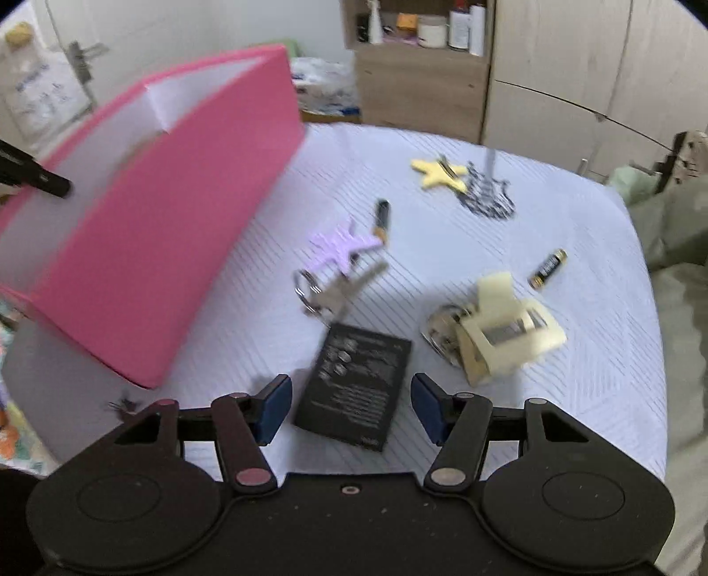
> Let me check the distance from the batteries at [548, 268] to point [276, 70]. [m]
0.264 meters
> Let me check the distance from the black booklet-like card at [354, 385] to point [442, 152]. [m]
0.232 meters
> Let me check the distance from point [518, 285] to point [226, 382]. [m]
0.186 meters
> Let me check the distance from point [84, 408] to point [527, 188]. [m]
0.387 meters
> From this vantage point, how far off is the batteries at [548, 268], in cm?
19.4 centimeters
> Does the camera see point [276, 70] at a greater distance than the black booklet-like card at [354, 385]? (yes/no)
yes
